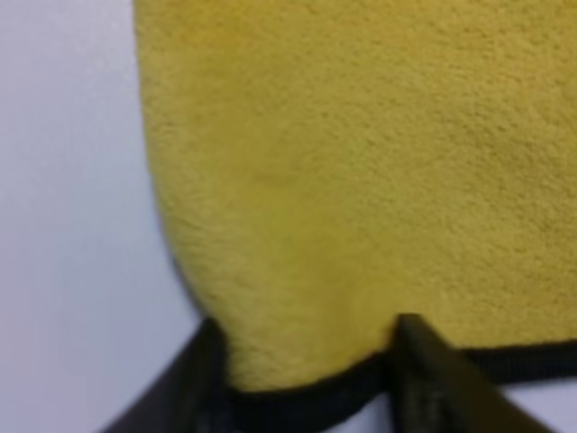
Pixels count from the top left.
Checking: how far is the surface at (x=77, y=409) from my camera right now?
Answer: 12 cm
